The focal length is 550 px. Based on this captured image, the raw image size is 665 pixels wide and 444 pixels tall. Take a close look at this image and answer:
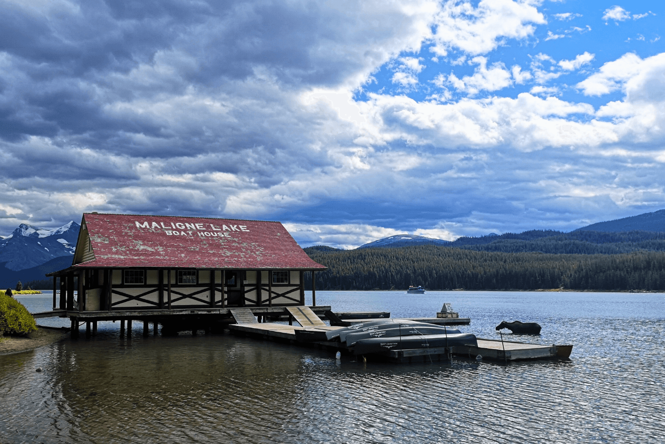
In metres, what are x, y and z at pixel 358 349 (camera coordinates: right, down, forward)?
(1.11, 5.43, 23.53)

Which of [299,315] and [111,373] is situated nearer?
[111,373]

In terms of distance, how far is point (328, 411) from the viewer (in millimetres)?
14695

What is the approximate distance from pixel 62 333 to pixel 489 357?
88.8ft

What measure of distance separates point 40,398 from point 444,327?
1645cm

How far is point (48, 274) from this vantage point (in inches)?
1570

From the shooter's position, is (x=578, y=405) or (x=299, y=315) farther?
(x=299, y=315)

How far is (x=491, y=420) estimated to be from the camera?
1398cm

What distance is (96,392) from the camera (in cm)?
1673

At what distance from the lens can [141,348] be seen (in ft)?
92.4

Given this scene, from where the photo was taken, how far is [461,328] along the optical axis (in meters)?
43.4

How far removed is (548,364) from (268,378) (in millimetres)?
12031

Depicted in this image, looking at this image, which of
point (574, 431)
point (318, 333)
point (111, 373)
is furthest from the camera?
point (318, 333)

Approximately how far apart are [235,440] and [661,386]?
15300mm

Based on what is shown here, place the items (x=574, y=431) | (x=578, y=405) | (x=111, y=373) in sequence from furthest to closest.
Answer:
(x=111, y=373)
(x=578, y=405)
(x=574, y=431)

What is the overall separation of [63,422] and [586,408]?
13.9m

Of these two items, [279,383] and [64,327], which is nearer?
[279,383]

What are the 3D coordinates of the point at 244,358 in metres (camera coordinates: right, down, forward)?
(-3.86, 5.97, 24.00)

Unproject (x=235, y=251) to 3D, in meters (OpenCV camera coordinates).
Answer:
(-6.52, 1.98, 37.00)

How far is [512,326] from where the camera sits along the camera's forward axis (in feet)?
130

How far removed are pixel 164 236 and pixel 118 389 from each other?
20.4 m

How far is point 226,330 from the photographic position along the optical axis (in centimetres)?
3656

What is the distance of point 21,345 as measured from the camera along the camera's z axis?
1094 inches
